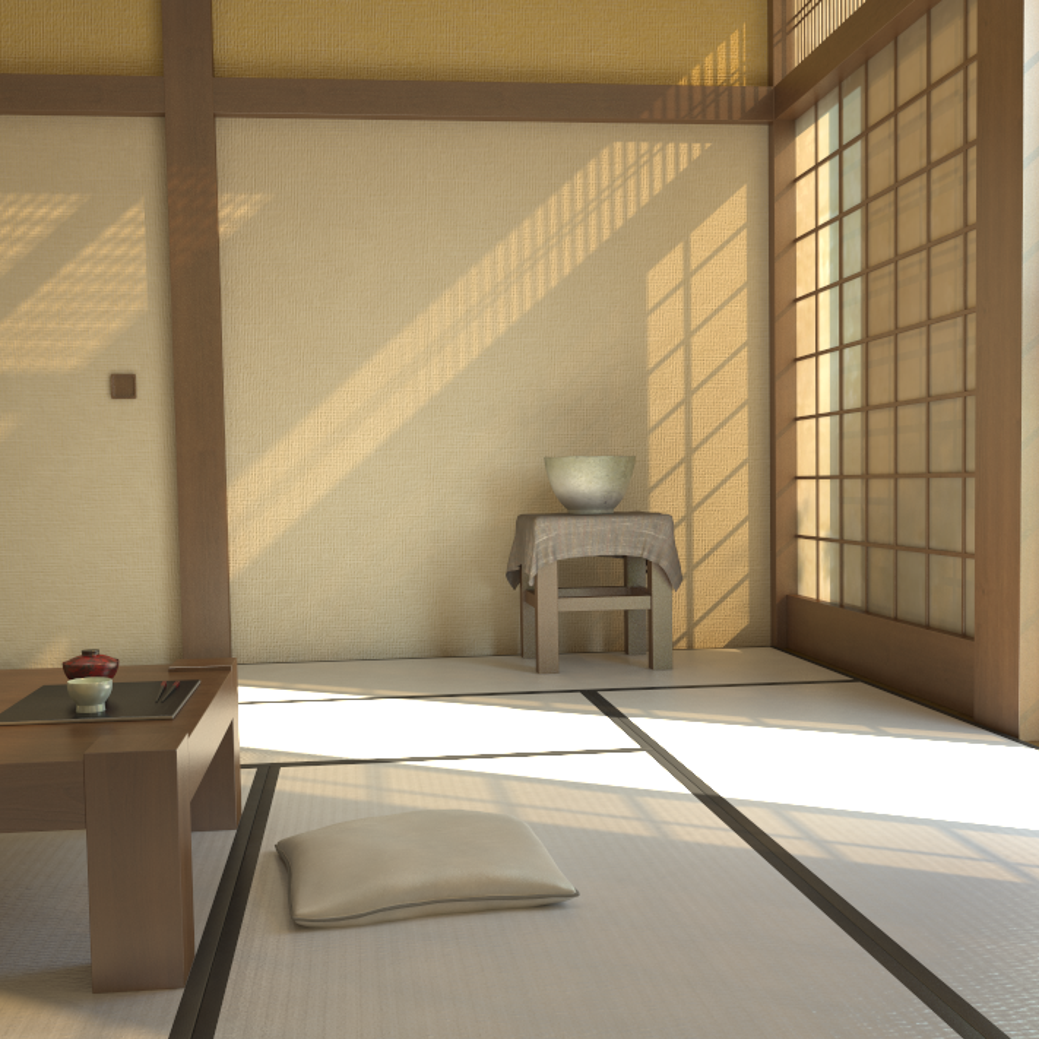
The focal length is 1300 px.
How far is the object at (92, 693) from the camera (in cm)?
221.0
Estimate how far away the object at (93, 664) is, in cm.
237.5
